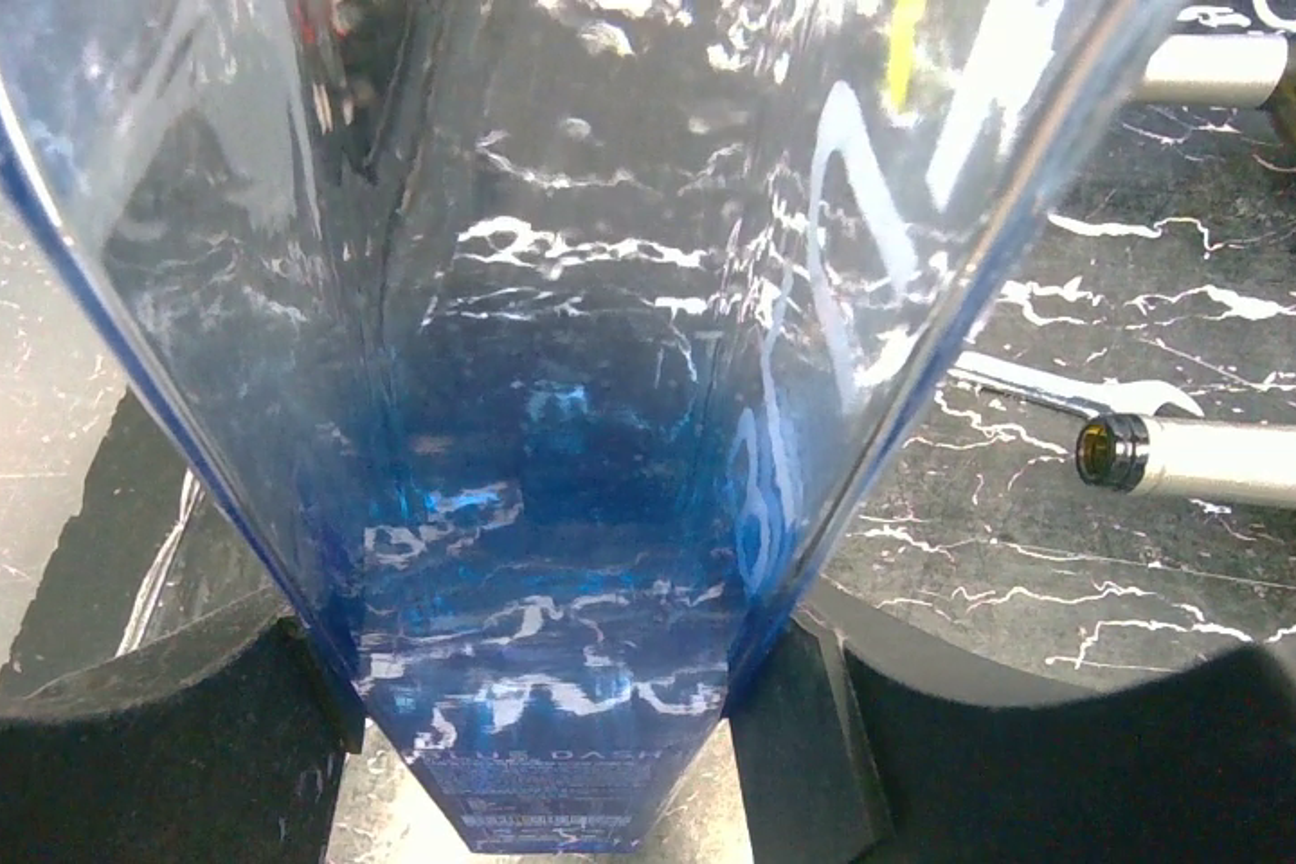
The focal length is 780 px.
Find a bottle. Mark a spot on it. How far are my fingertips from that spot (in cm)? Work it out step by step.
Where the fingertips would meet: at (551, 540), depth ~ 14.9 cm
Bottle: at (1246, 463), depth ~ 25.9 cm
Forward = object depth - fingertip depth = 25.9 - 14.9 = 11.0 cm
Right of the fingertips ~ 23.2 cm
Down from the fingertips ~ -1.1 cm
Total distance = sqrt(forward**2 + right**2 + down**2) = sqrt(11.0**2 + 23.2**2 + (-1.1)**2) = 25.7 cm
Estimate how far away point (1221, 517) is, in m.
0.305
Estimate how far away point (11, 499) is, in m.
0.358
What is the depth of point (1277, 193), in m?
0.359
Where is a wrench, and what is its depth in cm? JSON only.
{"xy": [1077, 395], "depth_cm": 32.8}
